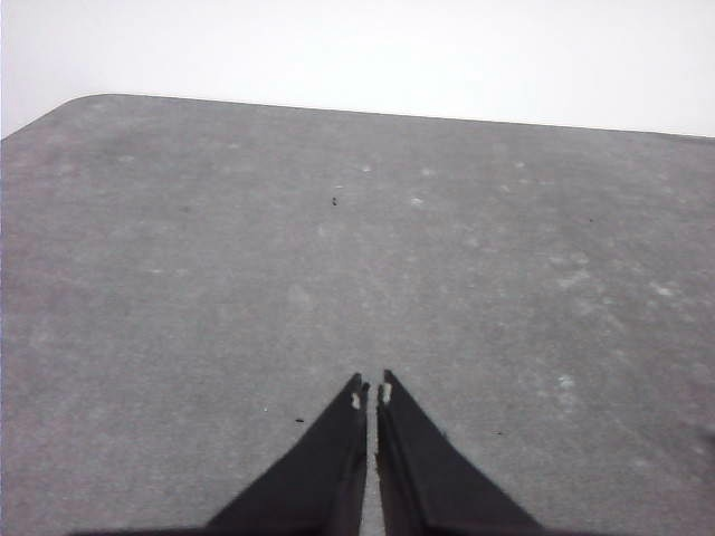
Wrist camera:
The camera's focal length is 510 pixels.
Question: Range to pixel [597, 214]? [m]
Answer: That's 0.483 metres.

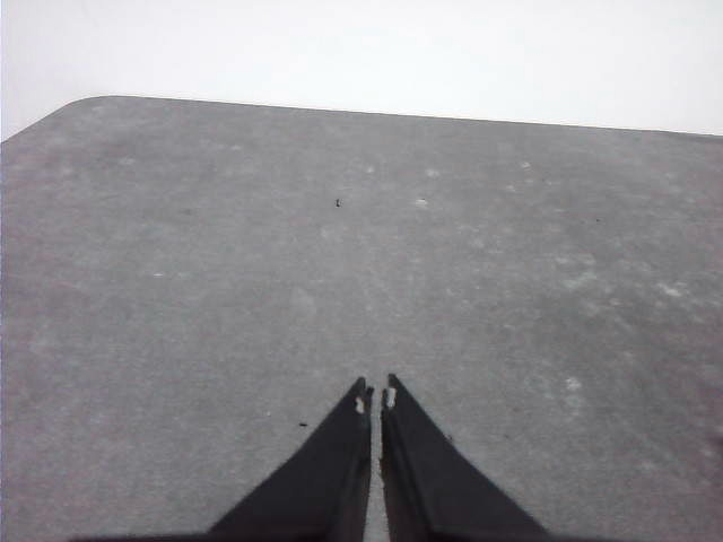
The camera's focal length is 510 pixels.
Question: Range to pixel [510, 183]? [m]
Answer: That's 0.531 metres.

